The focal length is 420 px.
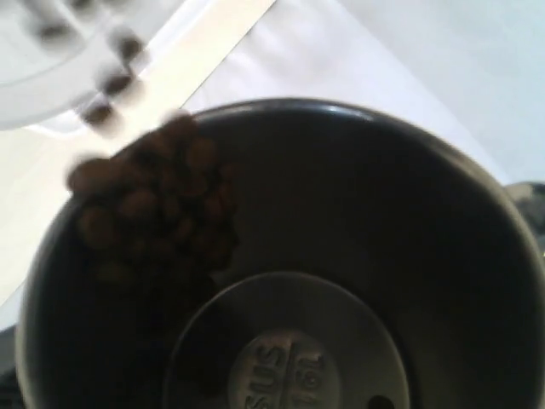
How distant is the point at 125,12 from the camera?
35.5 centimetres

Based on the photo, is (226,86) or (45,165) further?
(226,86)

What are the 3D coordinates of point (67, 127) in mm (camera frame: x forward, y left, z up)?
(401, 193, 58)

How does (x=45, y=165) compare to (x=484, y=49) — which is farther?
(x=484, y=49)

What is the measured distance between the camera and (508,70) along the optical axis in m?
0.514

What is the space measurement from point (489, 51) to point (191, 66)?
36.6 cm

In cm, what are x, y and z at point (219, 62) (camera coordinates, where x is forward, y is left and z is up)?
(57.3, 7.2, 17.1)

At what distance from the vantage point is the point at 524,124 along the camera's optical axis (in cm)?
50.7

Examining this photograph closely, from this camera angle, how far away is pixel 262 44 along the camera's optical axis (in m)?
0.572

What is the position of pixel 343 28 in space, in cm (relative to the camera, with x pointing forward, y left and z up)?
(55.4, -9.4, 21.0)

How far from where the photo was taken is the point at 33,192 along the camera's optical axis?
0.448m

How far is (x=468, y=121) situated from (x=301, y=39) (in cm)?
23.6

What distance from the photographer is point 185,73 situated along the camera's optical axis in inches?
20.40

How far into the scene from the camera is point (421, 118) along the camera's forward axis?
528 mm

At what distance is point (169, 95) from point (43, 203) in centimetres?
19.2

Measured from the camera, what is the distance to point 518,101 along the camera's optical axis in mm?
510

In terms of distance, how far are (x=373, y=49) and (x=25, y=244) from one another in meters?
0.501

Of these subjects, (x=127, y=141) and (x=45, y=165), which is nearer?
(x=45, y=165)

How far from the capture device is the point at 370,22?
1.797ft

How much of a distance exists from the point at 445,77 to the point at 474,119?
64mm

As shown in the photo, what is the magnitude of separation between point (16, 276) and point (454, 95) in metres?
0.617
